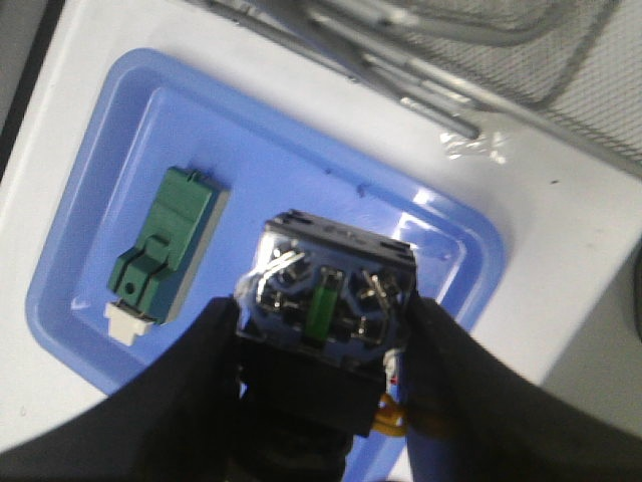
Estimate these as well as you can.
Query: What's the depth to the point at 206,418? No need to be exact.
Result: approximately 9 centimetres
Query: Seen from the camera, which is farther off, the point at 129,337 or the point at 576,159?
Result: the point at 129,337
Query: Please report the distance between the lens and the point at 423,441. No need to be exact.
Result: approximately 10 centimetres
